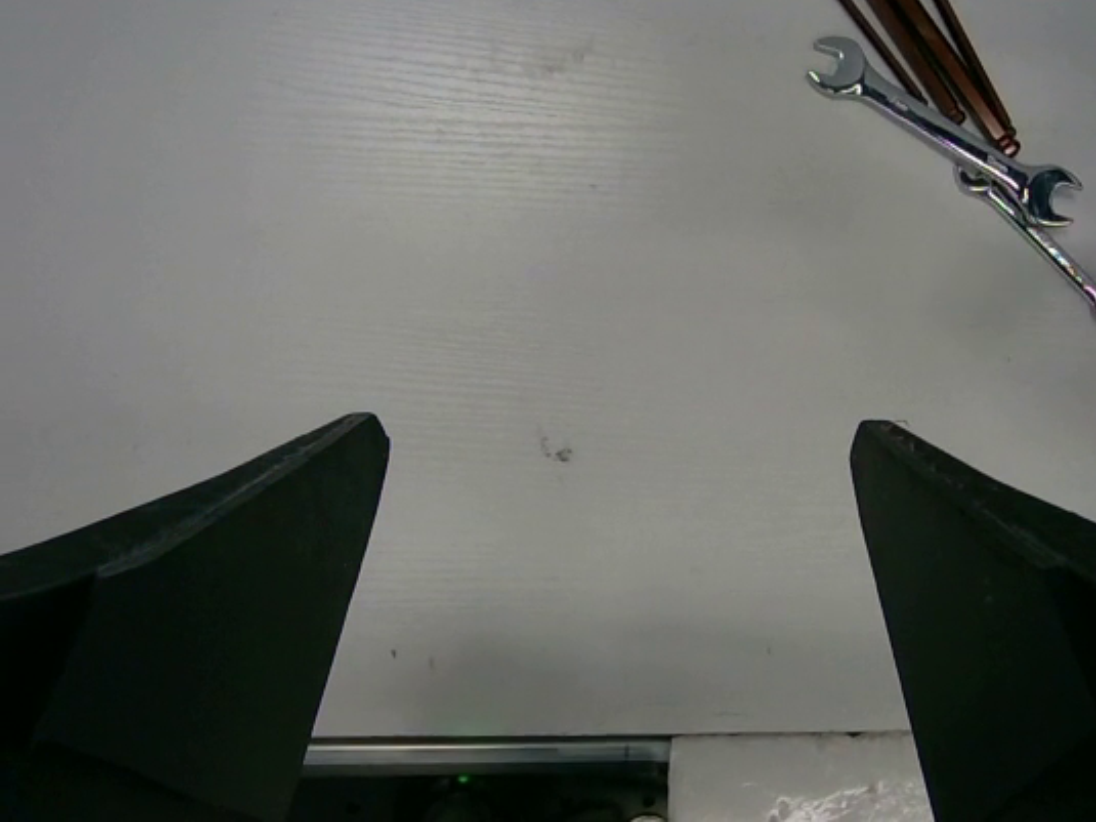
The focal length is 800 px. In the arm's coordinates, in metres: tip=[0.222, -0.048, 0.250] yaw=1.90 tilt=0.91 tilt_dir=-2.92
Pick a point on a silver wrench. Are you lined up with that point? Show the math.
Silver wrench: pixel (1031, 187)
Spot straight below the gripper: (567, 389)
Error right in the image ≈ 0.233 m
Error up in the image ≈ 0.103 m
Image right, in the arm's axes = (cos(yaw), sin(yaw)) = (cos(1.90), sin(1.90)) = (-0.323, 0.946)
Image up, in the arm's axes = (-sin(yaw), cos(yaw)) = (-0.946, -0.323)
Move = error right × image right + error up × image up = 0.233 × (-0.323, 0.946) + 0.103 × (-0.946, -0.323) = (-0.173, 0.187) m
Goal = tip + move = (0.222, -0.048) + (-0.173, 0.187) = (0.049, 0.139) m
Length of the move = √((-0.173)² + 0.187²) = 0.255 m
Lined up (within 0.02 m)? 0.255 ≥ 0.02, so no
